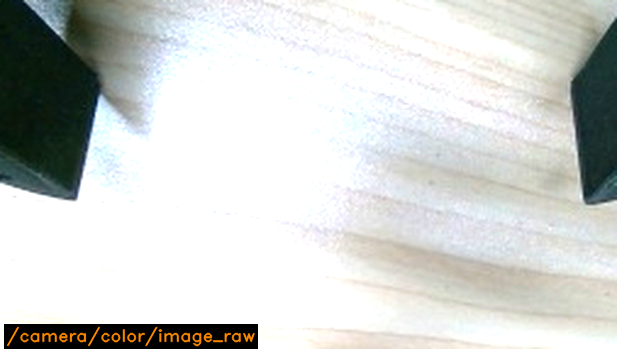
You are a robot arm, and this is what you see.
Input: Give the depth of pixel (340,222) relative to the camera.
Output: 15.3 cm, roughly.
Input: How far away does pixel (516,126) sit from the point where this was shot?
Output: Somewhere near 14.0 cm.
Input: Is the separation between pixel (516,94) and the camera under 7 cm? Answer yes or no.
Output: no
